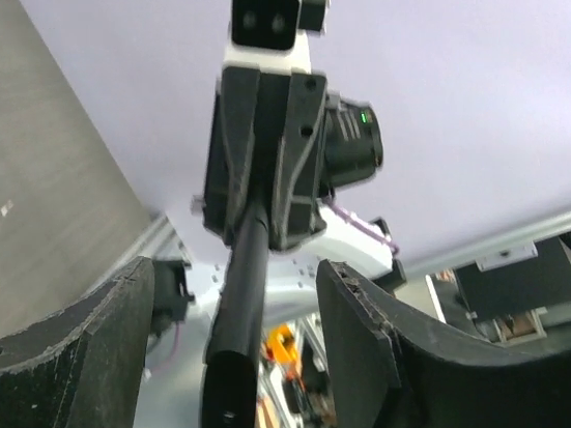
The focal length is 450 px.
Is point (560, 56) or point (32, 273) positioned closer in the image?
point (32, 273)

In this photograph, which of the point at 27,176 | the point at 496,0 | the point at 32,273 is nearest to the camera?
the point at 32,273

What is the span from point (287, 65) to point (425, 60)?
53.3 cm

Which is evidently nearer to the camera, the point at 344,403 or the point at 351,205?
the point at 344,403

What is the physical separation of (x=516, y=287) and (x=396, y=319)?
990 mm

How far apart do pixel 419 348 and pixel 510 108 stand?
31.21 inches

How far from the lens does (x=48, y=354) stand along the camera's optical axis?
2.65 inches

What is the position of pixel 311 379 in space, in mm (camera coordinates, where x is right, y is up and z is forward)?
(76, -510, 1386)

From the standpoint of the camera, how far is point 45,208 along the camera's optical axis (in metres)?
0.594

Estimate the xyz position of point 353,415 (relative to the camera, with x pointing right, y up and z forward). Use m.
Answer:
(0.016, -0.046, 0.105)

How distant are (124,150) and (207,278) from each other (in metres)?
0.373

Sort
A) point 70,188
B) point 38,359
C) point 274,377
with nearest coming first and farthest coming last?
point 38,359
point 70,188
point 274,377

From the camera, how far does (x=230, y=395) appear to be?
0.107 m

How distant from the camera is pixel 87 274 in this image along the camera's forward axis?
0.623m

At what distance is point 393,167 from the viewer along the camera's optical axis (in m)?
0.806

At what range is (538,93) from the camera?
0.747 m

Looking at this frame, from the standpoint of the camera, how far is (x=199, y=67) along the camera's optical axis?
0.768 metres

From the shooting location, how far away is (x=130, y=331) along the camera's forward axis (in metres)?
0.105

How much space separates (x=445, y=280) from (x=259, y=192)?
883 millimetres

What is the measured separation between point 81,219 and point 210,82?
0.321 m

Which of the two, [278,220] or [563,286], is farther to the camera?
[563,286]

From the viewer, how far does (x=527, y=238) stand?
0.808 meters

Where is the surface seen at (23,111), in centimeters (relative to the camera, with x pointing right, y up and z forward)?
(-38.5, 15.1, 62.4)
